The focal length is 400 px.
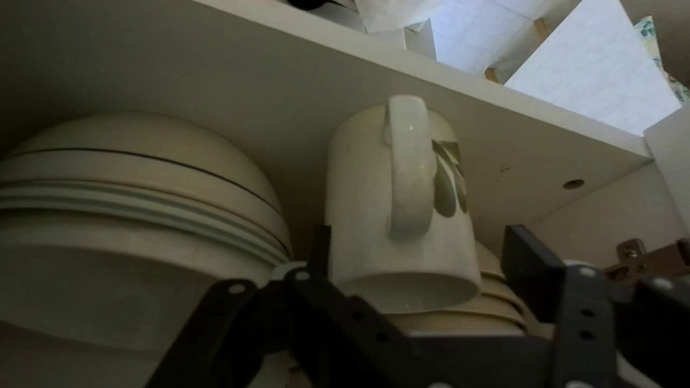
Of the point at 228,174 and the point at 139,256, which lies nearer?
the point at 139,256

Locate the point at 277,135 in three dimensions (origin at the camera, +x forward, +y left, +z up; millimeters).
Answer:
(239, 42, 37)

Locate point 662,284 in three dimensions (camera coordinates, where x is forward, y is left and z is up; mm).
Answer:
(112, -89, -25)

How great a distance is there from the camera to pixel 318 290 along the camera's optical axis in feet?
0.365

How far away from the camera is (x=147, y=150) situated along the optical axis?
0.189m

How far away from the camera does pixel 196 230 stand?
17.6 centimetres

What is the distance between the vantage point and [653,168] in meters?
0.267

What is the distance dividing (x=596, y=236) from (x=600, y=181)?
0.136 feet

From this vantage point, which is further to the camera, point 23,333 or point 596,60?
point 596,60

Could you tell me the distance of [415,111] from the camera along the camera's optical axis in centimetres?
17.6

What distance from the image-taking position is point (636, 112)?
39.4 cm

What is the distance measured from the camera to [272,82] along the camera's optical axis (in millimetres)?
204

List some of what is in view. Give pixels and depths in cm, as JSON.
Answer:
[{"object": "mug", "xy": [360, 205], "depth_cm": 19.0}, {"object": "shelf", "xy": [215, 70], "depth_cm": 19.6}, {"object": "cupboard hinge", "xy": [647, 264], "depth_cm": 25.0}]

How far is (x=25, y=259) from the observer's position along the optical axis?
0.593ft

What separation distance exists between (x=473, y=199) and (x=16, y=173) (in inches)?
11.09

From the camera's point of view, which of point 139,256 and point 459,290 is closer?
point 139,256

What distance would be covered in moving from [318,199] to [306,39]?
14.3 centimetres

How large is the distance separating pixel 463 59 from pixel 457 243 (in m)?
2.024
